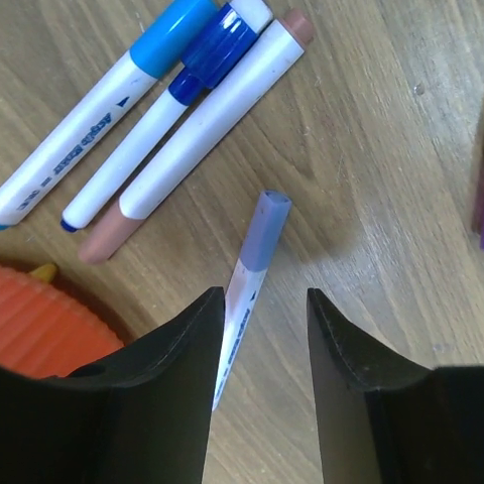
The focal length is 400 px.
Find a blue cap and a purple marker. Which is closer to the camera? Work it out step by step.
Blue cap: pixel (226, 37), depth ~ 12.1 cm
Purple marker: pixel (273, 206), depth ~ 14.5 cm
Depths: 12.1 < 14.5
Closer to the camera: blue cap
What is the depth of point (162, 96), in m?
0.132
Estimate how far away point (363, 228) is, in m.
0.159
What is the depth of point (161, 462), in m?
0.073
